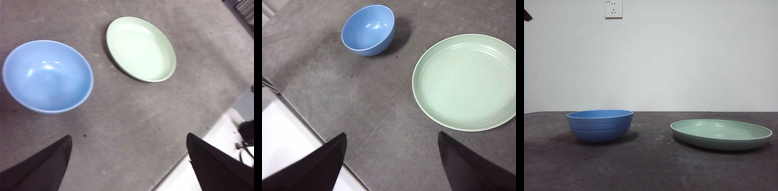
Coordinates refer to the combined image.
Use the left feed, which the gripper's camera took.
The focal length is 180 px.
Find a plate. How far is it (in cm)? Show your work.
Pixel: (141, 48)
Edges: (110, 23), (170, 76)
Size in the image = sqrt((170 - 110)^2 + (76 - 23)^2) = 80 px
True size: about 20.1 cm
Distance from the camera = focal length * true size / size in the image = 180 * 20.1 / 80 = 45.2 cm
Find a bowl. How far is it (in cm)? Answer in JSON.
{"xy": [48, 75], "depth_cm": 34.0}
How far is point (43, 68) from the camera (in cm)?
34.0
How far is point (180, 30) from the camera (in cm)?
61.8
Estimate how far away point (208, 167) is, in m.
0.093
